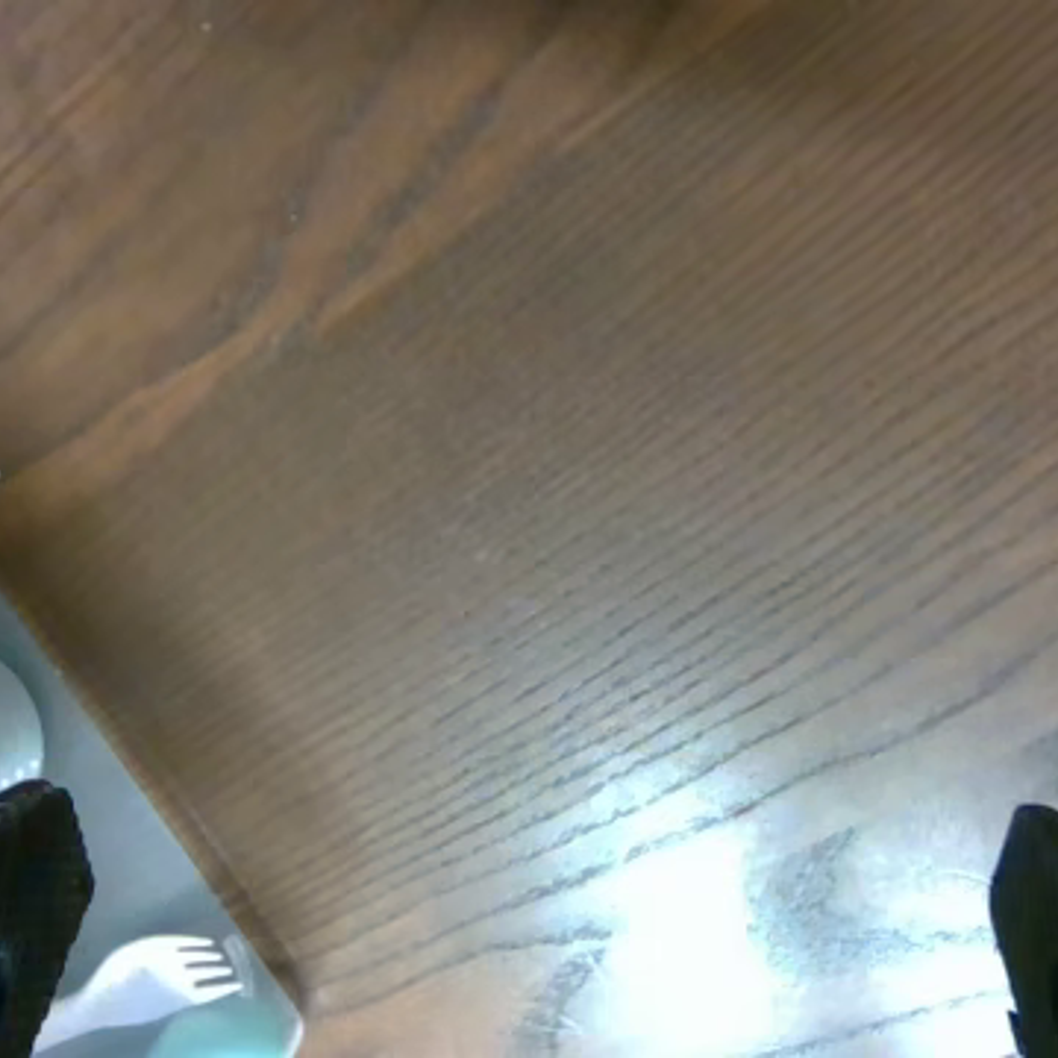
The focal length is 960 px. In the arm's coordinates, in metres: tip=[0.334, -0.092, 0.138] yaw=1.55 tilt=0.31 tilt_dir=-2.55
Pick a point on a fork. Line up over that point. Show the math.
Fork: pixel (166, 974)
Going straight down, the gripper lands at: (636, 560)
Gap right in the image ~ -0.142 m
Gap up in the image ~ -0.140 m
Image right, in the arm's axes = (cos(yaw), sin(yaw)) = (cos(1.55), sin(1.55)) = (0.021, 1.000)
Image up, in the arm's axes = (-sin(yaw), cos(yaw)) = (-1.000, 0.021)
Move = gap right * image right + gap up * image up = -0.142 * (0.021, 1.000) + (-0.140) * (-1.000, 0.021) = (0.137, -0.145) m
Goal = tip + move = (0.334, -0.092) + (0.137, -0.145) = (0.471, -0.237) m
Length of the move = sqrt(0.137**2 + (-0.145)**2) = 0.199 m
Already lined up (within 0.02 m)? 0.199 >= 0.02, so no
